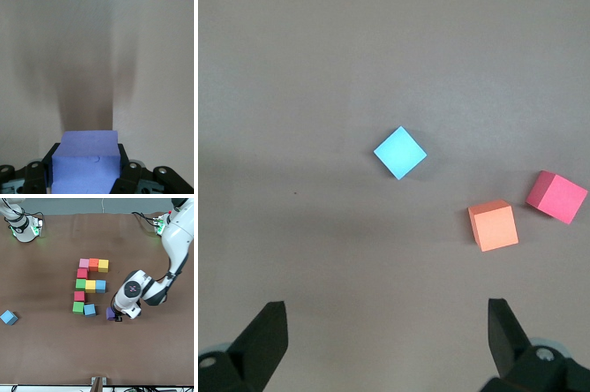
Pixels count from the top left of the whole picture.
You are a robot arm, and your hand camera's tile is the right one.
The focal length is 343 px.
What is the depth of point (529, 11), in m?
0.559
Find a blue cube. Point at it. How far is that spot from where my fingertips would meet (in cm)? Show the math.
Where the fingertips would meet: at (387, 305), depth ≈ 16.4 cm
Blue cube: at (400, 154), depth ≈ 52.8 cm
Forward = object depth - fingertip depth = 52.8 - 16.4 = 36.4 cm
Right of the fingertips ≈ -0.4 cm
Down from the fingertips ≈ -10.2 cm
Straight-line distance = sqrt(forward^2 + right^2 + down^2) = sqrt(36.4^2 + (-0.4)^2 + (-10.2)^2) = 37.8 cm
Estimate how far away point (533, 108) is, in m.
0.578
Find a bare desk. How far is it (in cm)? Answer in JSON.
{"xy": [408, 48], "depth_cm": 56.4}
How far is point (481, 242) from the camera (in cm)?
54.5
